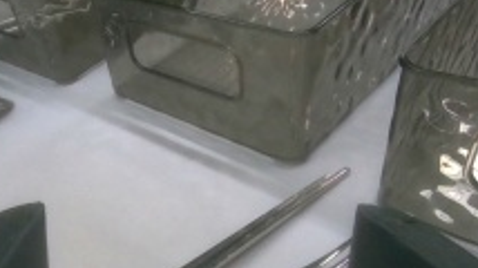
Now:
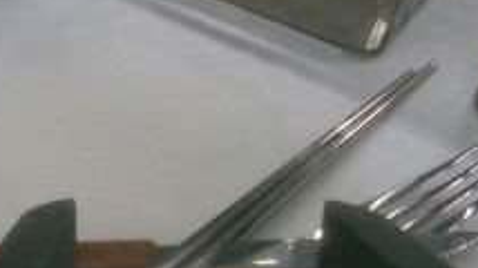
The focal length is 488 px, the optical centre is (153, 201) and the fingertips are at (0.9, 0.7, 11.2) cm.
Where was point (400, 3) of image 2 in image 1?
[308, 122]
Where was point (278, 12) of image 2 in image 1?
[223, 129]
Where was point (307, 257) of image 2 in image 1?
out of view
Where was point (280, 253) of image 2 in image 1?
out of view
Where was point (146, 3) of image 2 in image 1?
[123, 123]
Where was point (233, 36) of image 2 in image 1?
[187, 148]
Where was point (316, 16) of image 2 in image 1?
[251, 133]
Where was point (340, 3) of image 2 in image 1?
[266, 122]
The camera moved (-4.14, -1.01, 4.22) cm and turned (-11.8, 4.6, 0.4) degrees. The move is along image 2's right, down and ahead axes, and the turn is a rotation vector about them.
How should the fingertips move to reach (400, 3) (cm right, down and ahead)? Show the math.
Match in image 1: (308, 122)
Lens distortion: small
Without the rotation = (308, 122) rotated by (11.8, -4.6, -0.4) degrees = (272, 16)
Disparity in x = 272 − 400 = -128 px
Pixels from centre = 272 − 153 = 119 px
Depth = (focal length × move right − pixels from centre × move ahead) ÷ disparity = (488 × (-4.14) − 119 × 4.22) ÷ (-128) = (-2020.32 − 502.18) ÷ (-128) = -2522.5 ÷ (-128) = 19.7 cm
Right of the camera ≈ 10.1 cm
Down from the camera ≈ -8.1 cm
From the fingertips = (right, down, depth) − fingertips = (10.1, -8.1, 19.7) − (0.9, 0.7, 11.2) = (9.2, -8.8, 8.5) cm
Would the fingertips close on that exact spot? no
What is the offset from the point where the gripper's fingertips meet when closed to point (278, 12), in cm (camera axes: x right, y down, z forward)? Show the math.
Match in image 1: (223, 129)
Lens distortion: small
Without the rotation = (223, 129) rotated by (11.8, -4.6, -0.4) degrees = (185, 22)
Disparity in x = 185 − 278 = -93 px
Pixels from centre = 185 − 153 = 32 px
Depth = (focal length × move right − pixels from centre × move ahead) ÷ disparity = (488 × (-4.14) − 32 × 4.22) ÷ (-93) = (-2020.32 − 135.04) ÷ (-93) = -2155.36 ÷ (-93) = 23.2 cm
Right of the camera = (x − centre x) × depth ÷ focal length = (278 − 153) × 23.2 ÷ 488 = 5.9 cm
Down from the camera = (y − centre y) × depth ÷ focal length = (12 − 201) × 23.2 ÷ 488 = -9.0 cm
From the fingertips = (right, down, depth) − fingertips = (5.9, -9.0, 23.2) − (0.9, 0.7, 11.2) = (5.0, -9.7, 12.0) cm
Would the fingertips close on that exact spot? no
